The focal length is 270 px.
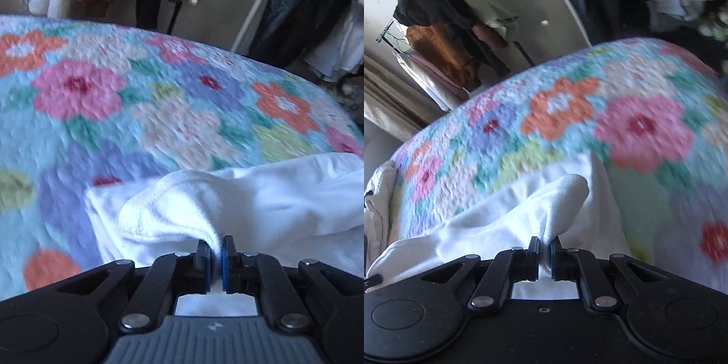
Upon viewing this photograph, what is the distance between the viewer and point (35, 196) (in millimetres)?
259

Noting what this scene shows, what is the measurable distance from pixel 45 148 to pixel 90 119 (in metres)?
0.079

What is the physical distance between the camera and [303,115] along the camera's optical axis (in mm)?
560

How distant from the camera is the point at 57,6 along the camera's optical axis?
2.067ft

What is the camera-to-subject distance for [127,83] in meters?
0.425

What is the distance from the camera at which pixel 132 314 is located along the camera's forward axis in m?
0.064

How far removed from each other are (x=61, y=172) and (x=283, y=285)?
0.272m

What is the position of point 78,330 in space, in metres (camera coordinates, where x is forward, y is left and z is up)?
(0.056, 0.026, -0.036)

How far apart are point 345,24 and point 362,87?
498 millimetres

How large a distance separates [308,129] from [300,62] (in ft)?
2.362

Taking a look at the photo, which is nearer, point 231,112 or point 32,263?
point 32,263

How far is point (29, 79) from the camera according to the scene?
1.189 feet

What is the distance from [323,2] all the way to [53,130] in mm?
968

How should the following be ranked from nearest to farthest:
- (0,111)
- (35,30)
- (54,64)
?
(0,111)
(54,64)
(35,30)

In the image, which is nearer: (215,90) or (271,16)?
(215,90)

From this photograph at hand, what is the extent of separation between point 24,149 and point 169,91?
25.9 cm

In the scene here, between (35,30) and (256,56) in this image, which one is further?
(256,56)

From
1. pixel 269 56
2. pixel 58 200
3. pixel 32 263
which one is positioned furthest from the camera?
pixel 269 56

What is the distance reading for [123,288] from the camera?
0.082 metres

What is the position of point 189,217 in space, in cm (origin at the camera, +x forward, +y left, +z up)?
(14.7, -0.4, -1.9)

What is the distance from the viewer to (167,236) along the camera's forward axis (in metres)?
0.147

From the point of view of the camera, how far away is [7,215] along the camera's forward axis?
0.776ft

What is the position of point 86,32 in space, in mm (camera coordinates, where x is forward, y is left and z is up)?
(499, 214, 317)
